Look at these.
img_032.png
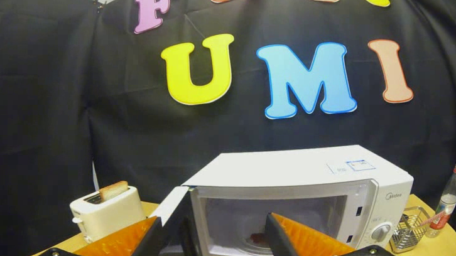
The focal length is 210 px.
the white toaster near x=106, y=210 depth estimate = 16 in
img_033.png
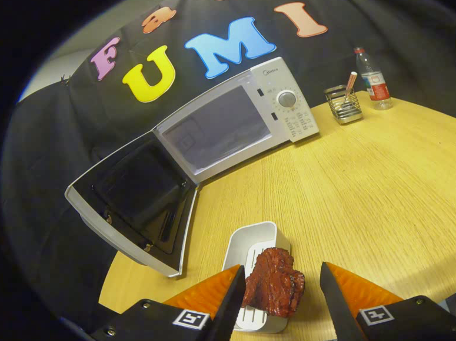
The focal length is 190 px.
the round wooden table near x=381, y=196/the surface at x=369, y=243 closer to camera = the surface at x=369, y=243
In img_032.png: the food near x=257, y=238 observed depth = 15 in
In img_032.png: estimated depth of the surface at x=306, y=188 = 10 in
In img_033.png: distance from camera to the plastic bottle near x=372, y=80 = 13 in
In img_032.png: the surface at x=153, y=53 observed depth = 31 in
